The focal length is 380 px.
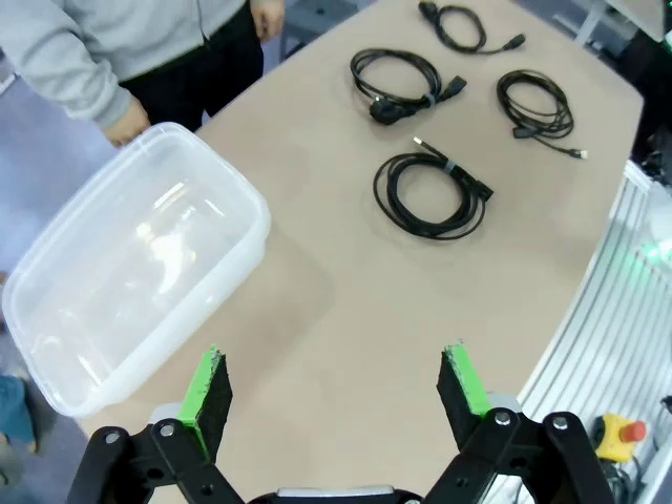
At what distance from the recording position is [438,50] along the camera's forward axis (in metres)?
0.623

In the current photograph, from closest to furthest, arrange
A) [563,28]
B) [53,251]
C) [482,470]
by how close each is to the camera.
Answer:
[482,470] → [53,251] → [563,28]

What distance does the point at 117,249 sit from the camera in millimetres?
474

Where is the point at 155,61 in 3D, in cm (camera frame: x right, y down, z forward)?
(-32.7, -36.1, 57.8)

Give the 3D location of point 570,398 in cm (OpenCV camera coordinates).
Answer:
(42.6, 25.2, 56.3)

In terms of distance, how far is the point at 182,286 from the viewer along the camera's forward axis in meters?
0.465

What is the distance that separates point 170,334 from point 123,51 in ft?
1.605

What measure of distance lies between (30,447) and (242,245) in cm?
164.9

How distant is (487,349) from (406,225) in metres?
0.194

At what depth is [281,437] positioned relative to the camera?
1.354ft

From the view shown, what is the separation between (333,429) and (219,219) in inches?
12.04

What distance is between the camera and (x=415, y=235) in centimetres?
49.9

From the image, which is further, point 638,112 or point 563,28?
point 563,28

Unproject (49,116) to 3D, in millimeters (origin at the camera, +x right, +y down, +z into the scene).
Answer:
(-1708, -857, 1710)

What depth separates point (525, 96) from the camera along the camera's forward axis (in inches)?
23.41

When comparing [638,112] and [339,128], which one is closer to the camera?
[339,128]

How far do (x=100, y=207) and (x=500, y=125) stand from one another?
2.021ft

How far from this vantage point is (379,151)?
0.542 meters

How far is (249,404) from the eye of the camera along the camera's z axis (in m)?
0.425

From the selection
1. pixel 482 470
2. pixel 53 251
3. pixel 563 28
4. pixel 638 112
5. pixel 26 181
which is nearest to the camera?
pixel 482 470

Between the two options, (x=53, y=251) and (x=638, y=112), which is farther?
(x=638, y=112)

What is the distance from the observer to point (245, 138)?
1.795 feet

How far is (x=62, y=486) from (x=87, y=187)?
1521 millimetres
